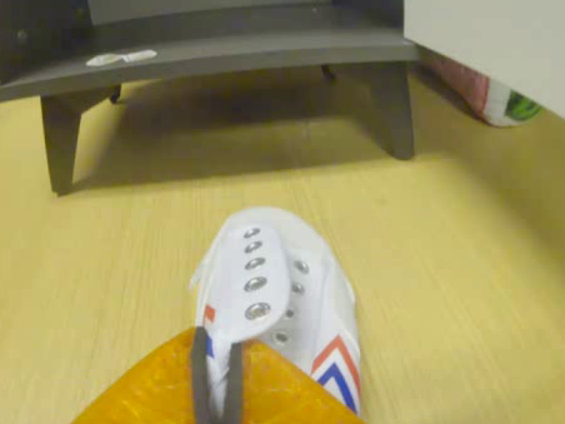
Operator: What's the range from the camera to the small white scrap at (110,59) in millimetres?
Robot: 291
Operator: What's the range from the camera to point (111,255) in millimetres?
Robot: 289
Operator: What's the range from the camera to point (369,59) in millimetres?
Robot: 293
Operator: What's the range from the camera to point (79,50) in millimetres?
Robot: 334
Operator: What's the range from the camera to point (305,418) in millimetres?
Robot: 98
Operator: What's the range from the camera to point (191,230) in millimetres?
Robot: 312
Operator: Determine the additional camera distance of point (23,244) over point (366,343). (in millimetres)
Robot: 71
